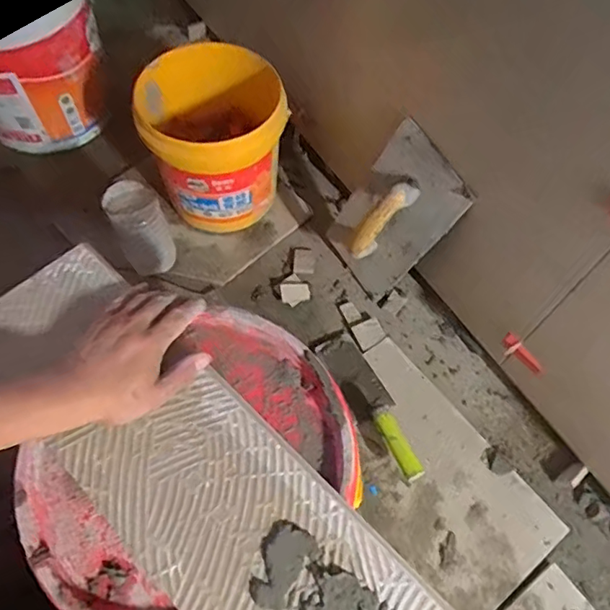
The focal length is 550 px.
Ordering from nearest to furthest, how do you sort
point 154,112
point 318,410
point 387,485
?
point 318,410 < point 387,485 < point 154,112

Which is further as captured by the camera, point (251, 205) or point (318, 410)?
point (251, 205)

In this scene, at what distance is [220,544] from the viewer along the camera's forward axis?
18.49 inches

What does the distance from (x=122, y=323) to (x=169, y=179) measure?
1.612 ft

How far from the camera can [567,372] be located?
82.7 cm

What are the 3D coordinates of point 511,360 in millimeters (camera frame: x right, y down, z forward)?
(342, 93, 907)

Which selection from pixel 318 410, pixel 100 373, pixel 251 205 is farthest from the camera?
pixel 251 205

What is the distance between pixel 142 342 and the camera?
51.3 centimetres

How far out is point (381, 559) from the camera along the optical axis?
46.9cm

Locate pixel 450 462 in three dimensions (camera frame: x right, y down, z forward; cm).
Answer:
(23.0, 24.9, 86.7)

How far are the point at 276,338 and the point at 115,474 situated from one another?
20.6 centimetres

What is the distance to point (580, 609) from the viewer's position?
2.555ft

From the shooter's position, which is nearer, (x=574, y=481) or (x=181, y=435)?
(x=181, y=435)

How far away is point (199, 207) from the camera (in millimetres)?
1015

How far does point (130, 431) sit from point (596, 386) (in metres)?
0.663

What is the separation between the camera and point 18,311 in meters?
0.588

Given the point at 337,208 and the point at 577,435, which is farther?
the point at 337,208

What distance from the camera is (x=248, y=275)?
1073 mm

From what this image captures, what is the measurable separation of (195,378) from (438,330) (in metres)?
0.595

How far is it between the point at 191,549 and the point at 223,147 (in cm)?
61.5

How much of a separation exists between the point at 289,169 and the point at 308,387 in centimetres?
72.7

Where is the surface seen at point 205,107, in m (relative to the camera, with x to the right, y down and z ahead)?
(-0.194, -0.382, 1.061)

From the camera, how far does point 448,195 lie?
0.800 m
